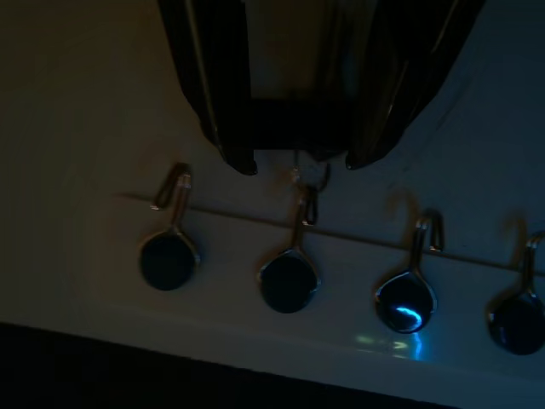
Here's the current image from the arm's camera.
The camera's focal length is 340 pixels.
**Guess how far point (x=170, y=365) is from the lens. In inches, please. No need to be exact. Answer in JSON.**
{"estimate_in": 5}

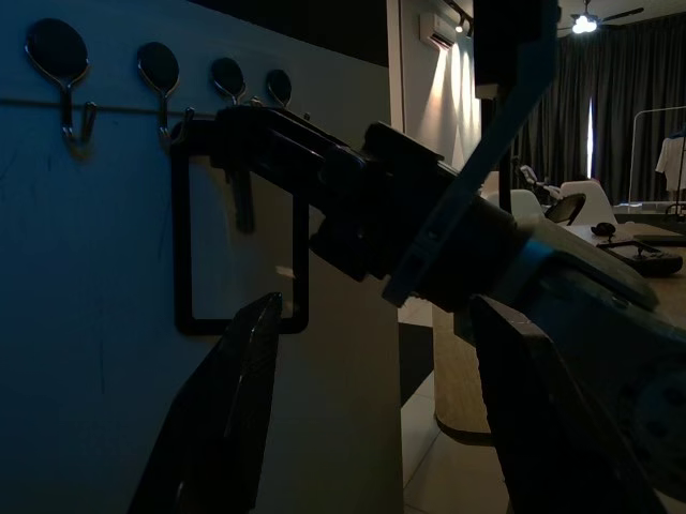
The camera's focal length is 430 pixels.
**Guess how far point (x=449, y=348) is from the lens. In inches, please. No need to be exact. Answer in JSON.**
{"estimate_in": 23}

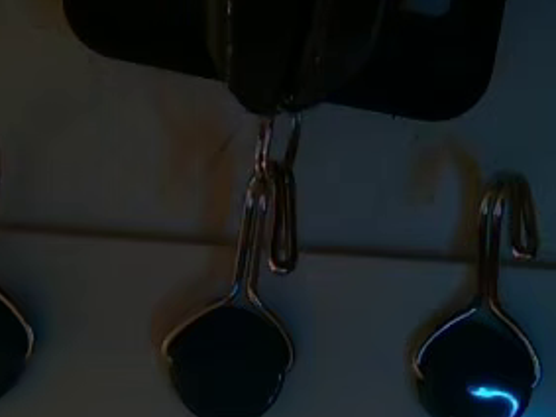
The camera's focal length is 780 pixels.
**Guess how far point (x=293, y=199) is from the lens. In inches, please. No need to be exact. Answer in JSON.**
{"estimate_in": 5}

